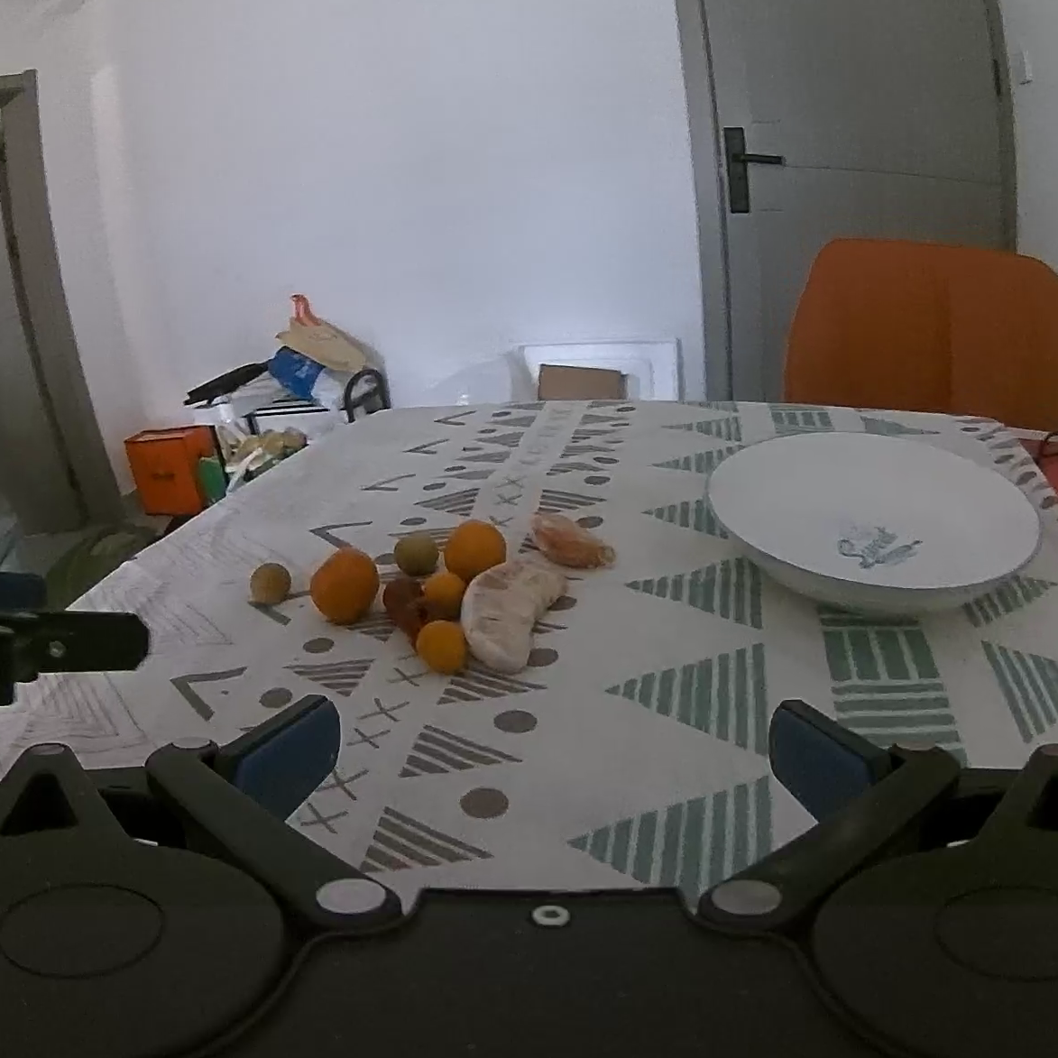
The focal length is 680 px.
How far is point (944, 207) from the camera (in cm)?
137.2
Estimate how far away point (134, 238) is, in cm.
208.7
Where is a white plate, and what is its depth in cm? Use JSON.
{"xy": [869, 521], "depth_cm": 39.6}
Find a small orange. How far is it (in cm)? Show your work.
Position in the image: (473, 546)
Edge pixels: (445, 563), (500, 532)
Size in the image = sqrt((500 - 445)^2 + (563 - 532)^2) = 63 px
Real size ≈ 3.7 cm
Depth = focal length * real size / size in the image = 680 * 3.7 / 63 = 39.9 cm
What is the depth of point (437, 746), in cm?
27.7
